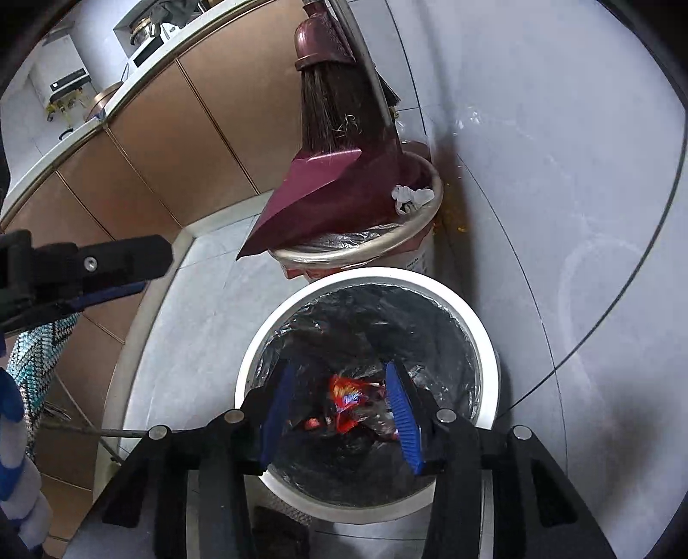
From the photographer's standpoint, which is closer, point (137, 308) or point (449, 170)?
point (449, 170)

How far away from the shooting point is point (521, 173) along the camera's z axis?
0.140m

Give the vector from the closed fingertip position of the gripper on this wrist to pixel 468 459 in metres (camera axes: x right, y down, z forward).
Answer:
(0.034, 0.008, -0.072)

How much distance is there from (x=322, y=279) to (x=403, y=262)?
10.2 cm

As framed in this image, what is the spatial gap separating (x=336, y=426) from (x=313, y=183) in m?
0.345

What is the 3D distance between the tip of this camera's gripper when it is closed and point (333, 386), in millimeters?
220

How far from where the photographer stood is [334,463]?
271mm

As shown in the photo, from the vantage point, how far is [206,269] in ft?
3.000

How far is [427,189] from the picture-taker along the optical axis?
0.940 feet

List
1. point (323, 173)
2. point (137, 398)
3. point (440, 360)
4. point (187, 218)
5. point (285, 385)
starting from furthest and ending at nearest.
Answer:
point (187, 218), point (137, 398), point (323, 173), point (440, 360), point (285, 385)

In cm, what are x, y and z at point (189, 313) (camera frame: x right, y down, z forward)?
(-51.5, 4.7, 80.1)

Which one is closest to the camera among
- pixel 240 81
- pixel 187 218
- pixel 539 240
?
pixel 539 240

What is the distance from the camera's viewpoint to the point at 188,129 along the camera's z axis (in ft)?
2.178

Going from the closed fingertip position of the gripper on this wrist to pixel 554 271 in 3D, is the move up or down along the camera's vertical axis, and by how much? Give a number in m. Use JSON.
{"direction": "up", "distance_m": 0.054}

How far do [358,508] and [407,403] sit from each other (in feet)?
0.467

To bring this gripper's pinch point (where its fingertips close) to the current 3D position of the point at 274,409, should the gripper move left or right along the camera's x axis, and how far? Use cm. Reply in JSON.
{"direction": "left", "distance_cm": 2.4}

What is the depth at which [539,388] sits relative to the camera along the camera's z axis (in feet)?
0.513

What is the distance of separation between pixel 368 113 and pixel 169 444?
28.2 centimetres

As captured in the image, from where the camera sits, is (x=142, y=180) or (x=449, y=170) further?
(x=142, y=180)

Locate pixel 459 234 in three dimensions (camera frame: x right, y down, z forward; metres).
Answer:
(0.212, -0.116, 0.429)

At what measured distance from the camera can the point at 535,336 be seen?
0.545 ft

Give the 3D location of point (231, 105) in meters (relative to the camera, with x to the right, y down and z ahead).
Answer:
(-0.339, -0.609, 0.613)

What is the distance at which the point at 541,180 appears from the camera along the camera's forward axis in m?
0.115

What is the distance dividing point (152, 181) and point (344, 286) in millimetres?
1076

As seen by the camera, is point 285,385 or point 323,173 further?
point 323,173

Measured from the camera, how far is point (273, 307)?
0.680m

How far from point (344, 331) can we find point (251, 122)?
2.469ft
